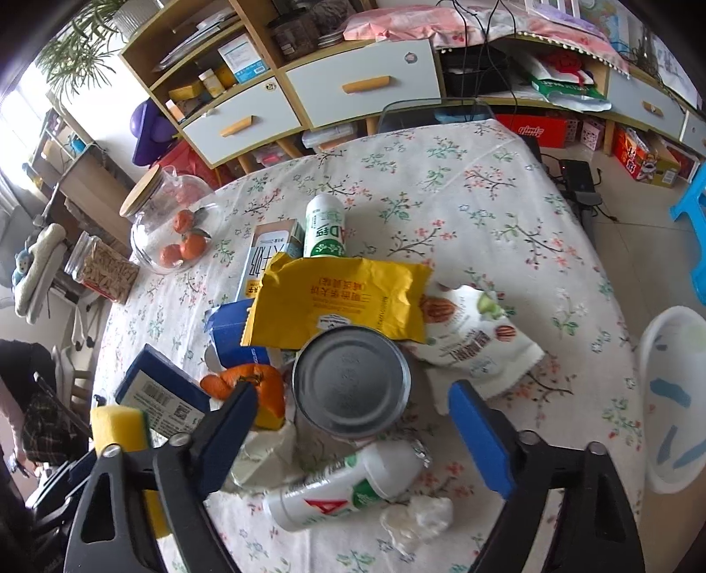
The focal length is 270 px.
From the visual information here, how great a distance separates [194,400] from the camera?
16.3 cm

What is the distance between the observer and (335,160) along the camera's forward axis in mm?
312

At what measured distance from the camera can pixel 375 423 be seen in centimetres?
10.7

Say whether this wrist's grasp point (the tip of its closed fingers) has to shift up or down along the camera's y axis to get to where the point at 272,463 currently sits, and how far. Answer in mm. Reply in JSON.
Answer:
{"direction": "down", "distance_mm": 60}

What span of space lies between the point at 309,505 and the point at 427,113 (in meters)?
0.805

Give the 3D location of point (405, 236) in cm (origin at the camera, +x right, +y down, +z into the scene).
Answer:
(4.5, -6.5, 23.3)

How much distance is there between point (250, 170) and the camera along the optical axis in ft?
2.712

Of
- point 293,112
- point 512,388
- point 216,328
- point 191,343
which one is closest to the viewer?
point 512,388

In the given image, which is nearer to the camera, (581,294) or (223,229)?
(581,294)

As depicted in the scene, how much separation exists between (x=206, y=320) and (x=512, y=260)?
300 millimetres

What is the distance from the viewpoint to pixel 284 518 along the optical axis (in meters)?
0.130

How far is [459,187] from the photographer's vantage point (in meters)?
0.237

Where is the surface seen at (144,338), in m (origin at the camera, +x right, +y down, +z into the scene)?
(-0.294, 0.039, 0.296)

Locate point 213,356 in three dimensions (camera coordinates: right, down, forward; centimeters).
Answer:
(-12.5, 4.1, 21.6)

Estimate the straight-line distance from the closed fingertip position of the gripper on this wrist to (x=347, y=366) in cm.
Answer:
1.8

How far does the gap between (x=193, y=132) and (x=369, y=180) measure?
741mm

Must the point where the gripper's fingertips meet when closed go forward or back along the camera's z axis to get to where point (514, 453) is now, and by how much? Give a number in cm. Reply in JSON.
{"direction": "back", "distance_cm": 6.7}

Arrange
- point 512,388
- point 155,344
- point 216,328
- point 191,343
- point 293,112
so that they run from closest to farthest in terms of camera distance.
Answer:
point 512,388 → point 216,328 → point 191,343 → point 155,344 → point 293,112

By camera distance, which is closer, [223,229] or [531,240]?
[531,240]

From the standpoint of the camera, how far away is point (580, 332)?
15.0 cm

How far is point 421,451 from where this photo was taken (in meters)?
0.136

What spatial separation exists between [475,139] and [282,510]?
40.6cm

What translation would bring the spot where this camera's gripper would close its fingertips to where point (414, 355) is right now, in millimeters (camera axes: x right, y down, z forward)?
(37, -8, 37)

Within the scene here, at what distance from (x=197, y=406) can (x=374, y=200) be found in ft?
0.805

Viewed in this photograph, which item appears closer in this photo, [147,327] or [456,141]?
[456,141]

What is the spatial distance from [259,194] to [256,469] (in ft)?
1.075

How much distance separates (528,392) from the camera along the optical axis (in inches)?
5.91
